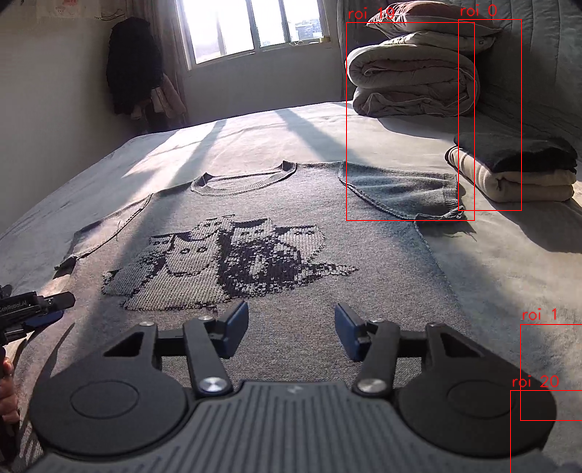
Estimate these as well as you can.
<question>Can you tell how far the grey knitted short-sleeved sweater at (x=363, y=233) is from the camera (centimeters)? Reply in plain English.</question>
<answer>The grey knitted short-sleeved sweater at (x=363, y=233) lies at roughly 28.0 centimeters from the camera.</answer>
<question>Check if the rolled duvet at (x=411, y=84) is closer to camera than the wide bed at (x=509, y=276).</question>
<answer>No.</answer>
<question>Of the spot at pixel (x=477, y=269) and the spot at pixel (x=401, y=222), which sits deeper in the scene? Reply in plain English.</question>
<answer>Ranking the spot at pixel (x=477, y=269) and the spot at pixel (x=401, y=222) by depth, the farther comes out as the spot at pixel (x=401, y=222).</answer>
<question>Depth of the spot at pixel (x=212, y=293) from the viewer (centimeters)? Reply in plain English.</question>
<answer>The spot at pixel (x=212, y=293) lies at roughly 23.3 centimeters from the camera.</answer>
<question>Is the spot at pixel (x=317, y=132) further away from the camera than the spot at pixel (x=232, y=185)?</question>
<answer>Yes.</answer>
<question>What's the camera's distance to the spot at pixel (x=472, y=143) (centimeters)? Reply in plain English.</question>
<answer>The camera is separated from the spot at pixel (x=472, y=143) by 32.4 centimeters.</answer>
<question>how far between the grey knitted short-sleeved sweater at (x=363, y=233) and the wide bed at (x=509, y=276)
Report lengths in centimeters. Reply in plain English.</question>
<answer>Between the grey knitted short-sleeved sweater at (x=363, y=233) and the wide bed at (x=509, y=276), the distance is 16.0 centimeters.</answer>
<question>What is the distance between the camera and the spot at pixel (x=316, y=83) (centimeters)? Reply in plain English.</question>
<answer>The range from the camera to the spot at pixel (x=316, y=83) is 214.5 centimeters.</answer>
